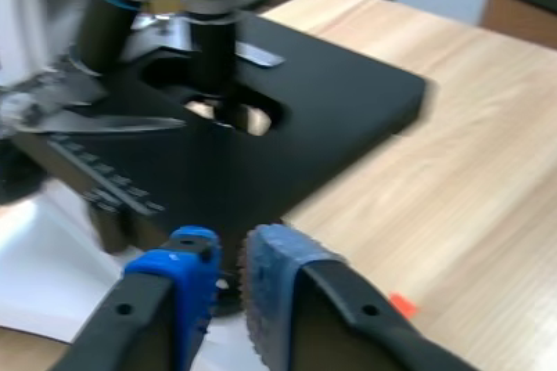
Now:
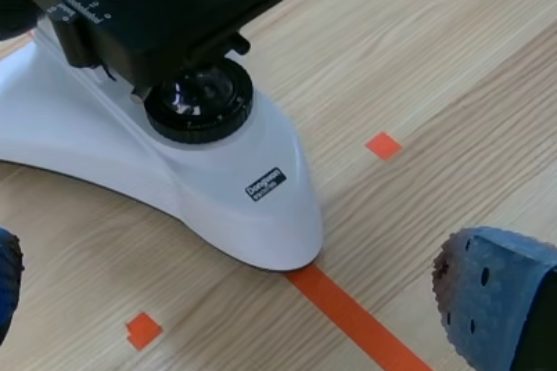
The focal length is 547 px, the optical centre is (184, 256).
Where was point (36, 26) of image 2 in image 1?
[44, 194]
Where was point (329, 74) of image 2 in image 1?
[331, 232]
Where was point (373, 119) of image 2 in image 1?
[383, 279]
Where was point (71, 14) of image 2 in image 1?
[116, 204]
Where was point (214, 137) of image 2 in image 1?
[238, 311]
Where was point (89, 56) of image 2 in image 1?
[126, 242]
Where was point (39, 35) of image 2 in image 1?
[44, 199]
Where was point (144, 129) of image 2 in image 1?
hidden
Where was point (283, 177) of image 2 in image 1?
hidden
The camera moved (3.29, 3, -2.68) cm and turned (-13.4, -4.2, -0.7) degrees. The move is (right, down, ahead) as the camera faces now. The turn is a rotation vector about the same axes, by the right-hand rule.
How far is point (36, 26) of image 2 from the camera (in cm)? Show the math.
Same point in image 1: (44, 194)
Lens distortion: small
Without the rotation = (44, 194) rotated by (13.4, 4.2, 0.7) degrees = (81, 59)
Shift in x = 81 - 36 = 45 px
Pixels from centre = 81 - 184 = -103 px
Depth = (focal length * move right - pixels from centre * move ahead) / shift = (547 * 3.29 - (-103) * (-2.68)) / 45 = (1799.63 - 276.04) / 45 = 1523.59 / 45 = 33.9 cm
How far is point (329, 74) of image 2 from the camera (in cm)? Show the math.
Same point in image 1: (331, 232)
Lens distortion: small
Without the rotation = (331, 232) rotated by (13.4, 4.2, 0.7) degrees = (383, 100)
Shift in x = 383 - 329 = 54 px
Pixels from centre = 383 - 184 = 199 px
Depth = (focal length * move right - pixels from centre * move ahead) / shift = (547 * 3.29 - 199 * (-2.68)) / 54 = (1799.63 - (-533.32)) / 54 = 2332.95 / 54 = 43.2 cm
